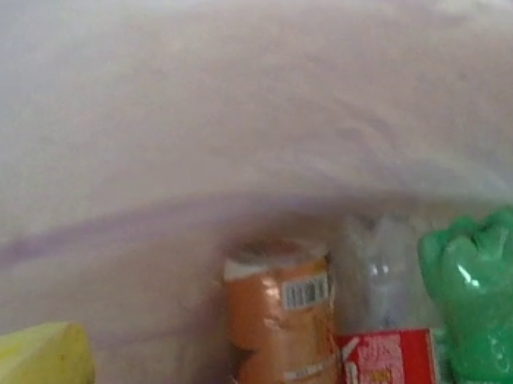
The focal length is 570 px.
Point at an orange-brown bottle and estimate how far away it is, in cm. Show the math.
Position in the image: (279, 283)
Endpoints: (233, 358), (336, 350)
Span in pixels = sqrt((336 - 233)^2 + (358 - 350)^2) = 103 px
True span: about 5.4 cm
Depth = focal length * true span / span in pixels = 570 * 5.4 / 103 = 29.9 cm
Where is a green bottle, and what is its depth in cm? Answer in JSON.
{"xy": [484, 271], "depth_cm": 27.2}
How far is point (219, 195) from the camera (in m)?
0.269
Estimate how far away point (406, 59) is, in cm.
19.5
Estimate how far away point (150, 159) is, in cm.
22.2
